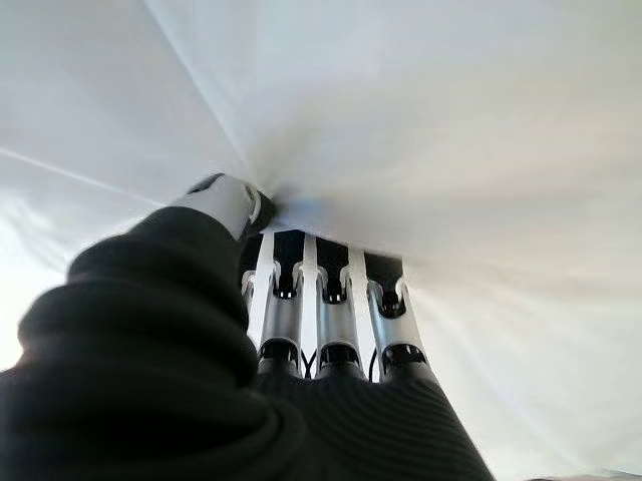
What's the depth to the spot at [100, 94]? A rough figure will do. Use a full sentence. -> The spot at [100, 94] is at a depth of 12 cm.
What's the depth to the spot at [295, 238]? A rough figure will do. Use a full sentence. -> The spot at [295, 238] is at a depth of 13 cm.
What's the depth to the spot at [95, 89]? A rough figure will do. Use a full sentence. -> The spot at [95, 89] is at a depth of 12 cm.
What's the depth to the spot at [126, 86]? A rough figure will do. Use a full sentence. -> The spot at [126, 86] is at a depth of 12 cm.
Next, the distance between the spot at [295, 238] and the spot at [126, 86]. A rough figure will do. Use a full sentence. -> The actual distance between the spot at [295, 238] and the spot at [126, 86] is close to 9 cm.
